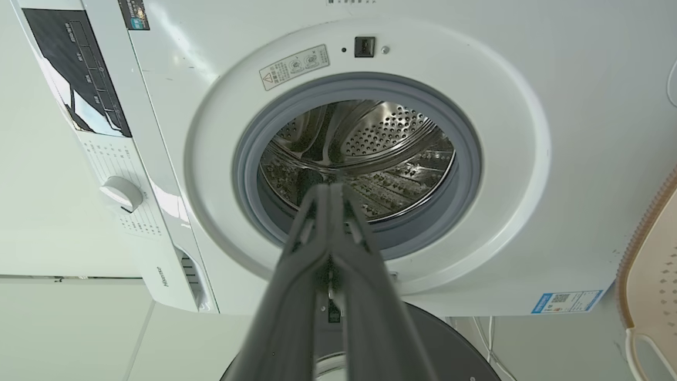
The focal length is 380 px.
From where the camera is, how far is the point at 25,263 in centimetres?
131.1

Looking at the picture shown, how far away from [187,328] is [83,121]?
3.091 ft

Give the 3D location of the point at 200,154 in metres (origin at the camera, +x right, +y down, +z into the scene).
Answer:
(-0.181, -0.048, 0.495)

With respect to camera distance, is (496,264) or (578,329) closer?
(496,264)

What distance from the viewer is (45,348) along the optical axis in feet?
3.864

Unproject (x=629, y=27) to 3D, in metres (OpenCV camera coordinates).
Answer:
(0.297, -0.167, 0.387)

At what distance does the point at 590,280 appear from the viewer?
67.3 cm

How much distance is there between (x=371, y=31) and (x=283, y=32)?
0.303ft

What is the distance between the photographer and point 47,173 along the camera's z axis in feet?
3.455

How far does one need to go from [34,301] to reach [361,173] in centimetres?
128.5

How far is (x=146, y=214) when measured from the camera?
1.843 ft

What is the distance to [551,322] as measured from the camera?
0.934 m

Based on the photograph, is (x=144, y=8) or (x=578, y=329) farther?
(x=578, y=329)

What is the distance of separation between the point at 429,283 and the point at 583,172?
0.298m

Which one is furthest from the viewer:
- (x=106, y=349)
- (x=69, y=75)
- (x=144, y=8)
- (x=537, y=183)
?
(x=106, y=349)

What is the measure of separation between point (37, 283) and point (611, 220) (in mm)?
1738

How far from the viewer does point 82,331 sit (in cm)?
122.1

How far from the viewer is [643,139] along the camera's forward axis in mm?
479

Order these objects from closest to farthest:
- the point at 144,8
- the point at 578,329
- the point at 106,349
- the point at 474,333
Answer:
the point at 144,8, the point at 578,329, the point at 106,349, the point at 474,333

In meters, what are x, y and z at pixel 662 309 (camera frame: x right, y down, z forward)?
(0.407, 0.150, 0.488)

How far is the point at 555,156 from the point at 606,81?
10.5 centimetres

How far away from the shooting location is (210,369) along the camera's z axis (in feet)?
3.698
